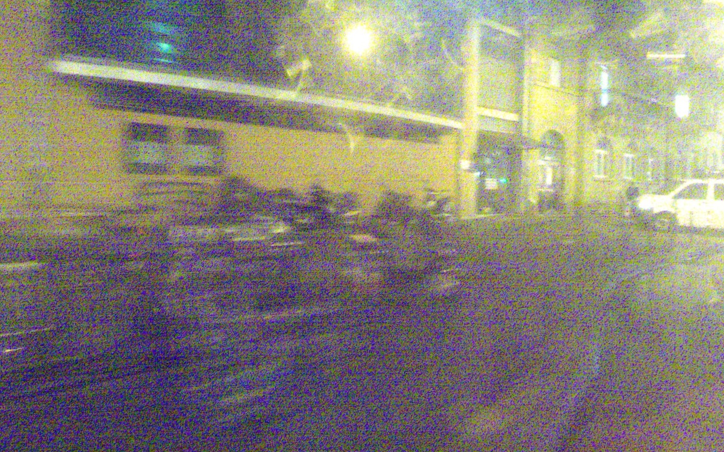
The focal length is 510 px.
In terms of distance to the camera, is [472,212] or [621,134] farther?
[621,134]

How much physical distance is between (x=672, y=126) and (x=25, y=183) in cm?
3308

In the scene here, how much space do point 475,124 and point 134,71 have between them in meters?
12.1

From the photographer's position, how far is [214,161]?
1186cm

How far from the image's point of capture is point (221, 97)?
38.7 ft

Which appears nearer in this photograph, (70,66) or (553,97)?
(70,66)

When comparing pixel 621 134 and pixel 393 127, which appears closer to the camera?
pixel 393 127

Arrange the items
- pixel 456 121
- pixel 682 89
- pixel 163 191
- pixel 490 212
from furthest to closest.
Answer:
pixel 682 89 > pixel 490 212 > pixel 456 121 > pixel 163 191

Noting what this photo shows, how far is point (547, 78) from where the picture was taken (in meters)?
21.0

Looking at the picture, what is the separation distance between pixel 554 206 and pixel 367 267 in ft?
59.9

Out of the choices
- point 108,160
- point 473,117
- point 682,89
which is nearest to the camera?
point 108,160

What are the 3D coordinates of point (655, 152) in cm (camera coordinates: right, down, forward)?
(1696, -414, 2991)

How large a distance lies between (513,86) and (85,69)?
15.9 metres

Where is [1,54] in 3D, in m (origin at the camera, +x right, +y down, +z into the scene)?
(-6.51, -2.97, 8.72)

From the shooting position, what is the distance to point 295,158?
43.1ft

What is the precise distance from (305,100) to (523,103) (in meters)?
11.5

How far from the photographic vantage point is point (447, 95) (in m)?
15.9

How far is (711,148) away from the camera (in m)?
35.8

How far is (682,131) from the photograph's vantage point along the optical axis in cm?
3084

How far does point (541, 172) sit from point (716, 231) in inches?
250

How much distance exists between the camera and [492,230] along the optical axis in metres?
14.8

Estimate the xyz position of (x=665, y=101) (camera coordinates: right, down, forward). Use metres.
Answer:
(15.10, -6.01, 25.62)

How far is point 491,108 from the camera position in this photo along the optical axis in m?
19.1
